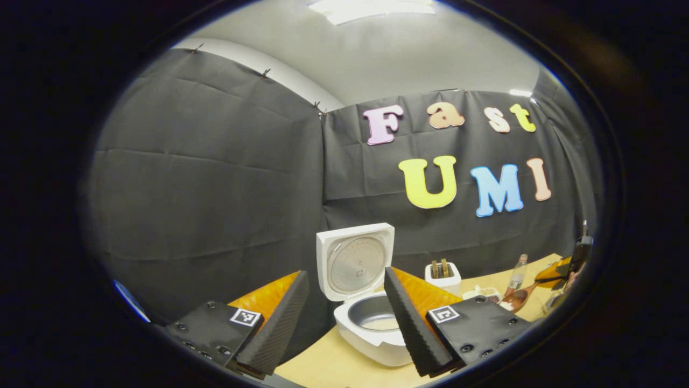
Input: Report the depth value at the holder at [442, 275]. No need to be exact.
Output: Depth: 0.54 m.
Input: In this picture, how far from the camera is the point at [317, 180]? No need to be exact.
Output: Roughly 1.17 m from the viewpoint.
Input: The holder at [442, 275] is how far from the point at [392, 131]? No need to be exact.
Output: It comes to 1.02 m.
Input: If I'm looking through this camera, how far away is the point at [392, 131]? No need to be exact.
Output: Estimated at 1.08 m.
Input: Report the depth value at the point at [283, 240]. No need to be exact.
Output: 0.83 m or so.
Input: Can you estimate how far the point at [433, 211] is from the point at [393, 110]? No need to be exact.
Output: Estimated: 0.86 m.
